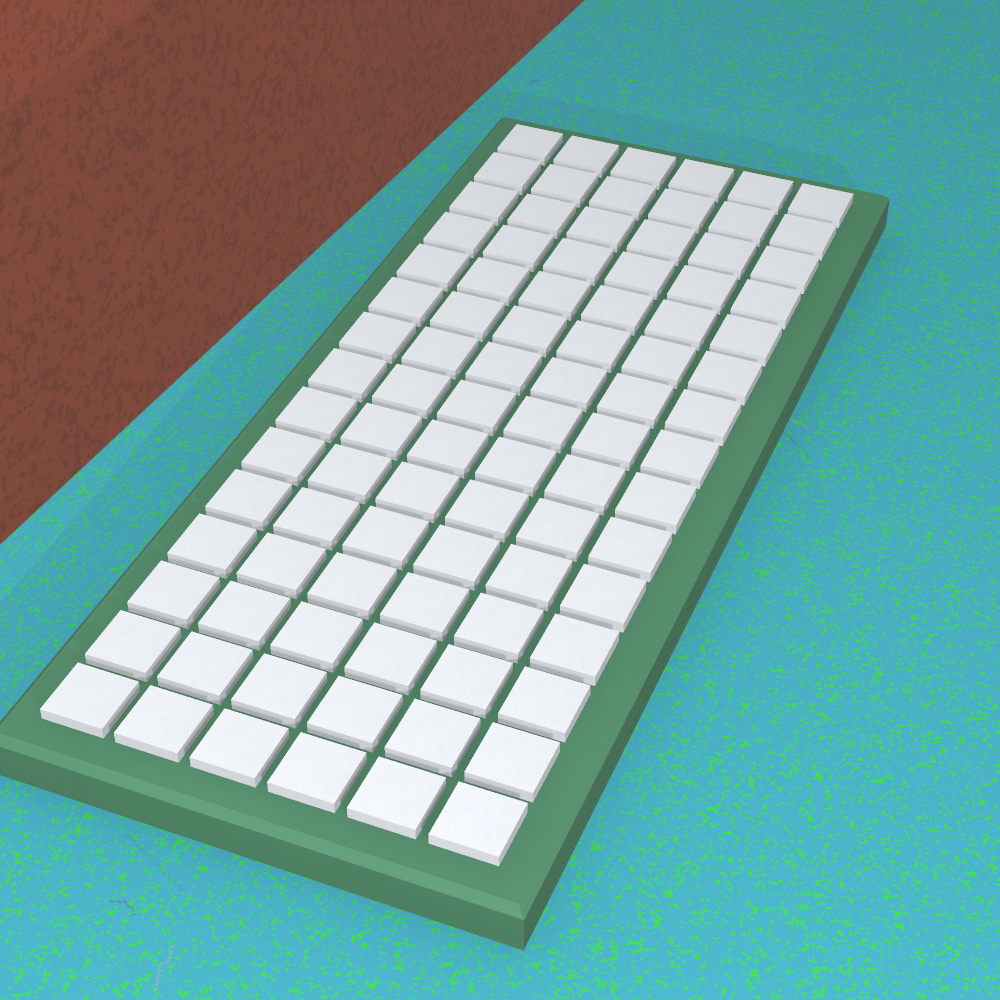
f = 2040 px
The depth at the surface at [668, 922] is 43 cm.
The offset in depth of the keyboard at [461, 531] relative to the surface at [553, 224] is -11 cm.
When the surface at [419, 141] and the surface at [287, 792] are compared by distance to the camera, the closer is the surface at [287, 792].
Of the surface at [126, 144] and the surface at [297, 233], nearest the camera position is the surface at [126, 144].
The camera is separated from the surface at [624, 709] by 46 cm.
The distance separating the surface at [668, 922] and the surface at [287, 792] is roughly 9 cm.
